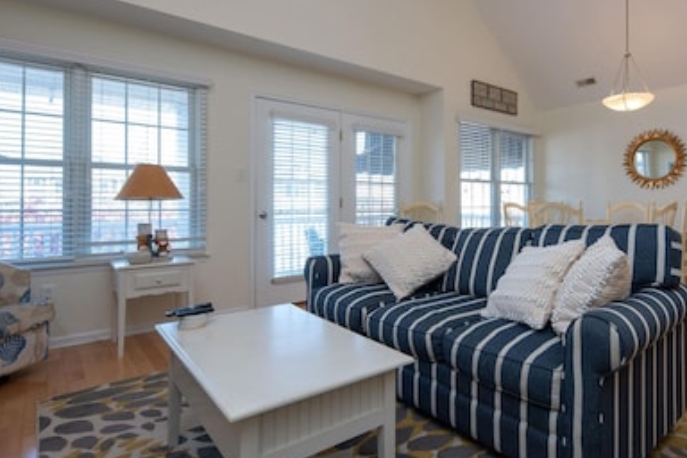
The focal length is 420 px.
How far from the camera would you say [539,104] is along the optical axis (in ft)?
18.7

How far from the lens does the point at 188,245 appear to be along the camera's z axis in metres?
3.82

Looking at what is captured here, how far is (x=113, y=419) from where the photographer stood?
2.22 meters

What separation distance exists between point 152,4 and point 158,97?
28.0 inches

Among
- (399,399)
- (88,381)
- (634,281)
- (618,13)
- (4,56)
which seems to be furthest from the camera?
(618,13)

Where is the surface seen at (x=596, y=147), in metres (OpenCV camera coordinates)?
(3.46, -1.11, 5.18)

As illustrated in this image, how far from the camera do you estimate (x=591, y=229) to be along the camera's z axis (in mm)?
1883

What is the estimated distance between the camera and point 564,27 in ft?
14.5

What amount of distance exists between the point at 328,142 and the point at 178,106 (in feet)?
4.47

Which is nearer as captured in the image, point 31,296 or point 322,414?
point 322,414

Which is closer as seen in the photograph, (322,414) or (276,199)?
(322,414)

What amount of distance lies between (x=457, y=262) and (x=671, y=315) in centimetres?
120

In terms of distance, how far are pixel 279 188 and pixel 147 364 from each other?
1.88 meters

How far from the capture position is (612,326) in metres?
1.15

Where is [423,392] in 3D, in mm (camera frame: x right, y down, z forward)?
(375, 732, 1845)

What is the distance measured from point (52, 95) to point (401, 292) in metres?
2.82

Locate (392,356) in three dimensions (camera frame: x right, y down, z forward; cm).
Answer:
(19, 44, 144)

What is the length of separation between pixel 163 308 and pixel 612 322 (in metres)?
3.45

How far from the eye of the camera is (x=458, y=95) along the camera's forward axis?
191 inches

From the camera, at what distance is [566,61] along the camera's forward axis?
4.81 metres

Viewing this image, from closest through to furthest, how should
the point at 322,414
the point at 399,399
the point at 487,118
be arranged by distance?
1. the point at 322,414
2. the point at 399,399
3. the point at 487,118

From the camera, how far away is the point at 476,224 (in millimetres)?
5364

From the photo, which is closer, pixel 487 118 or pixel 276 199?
pixel 276 199
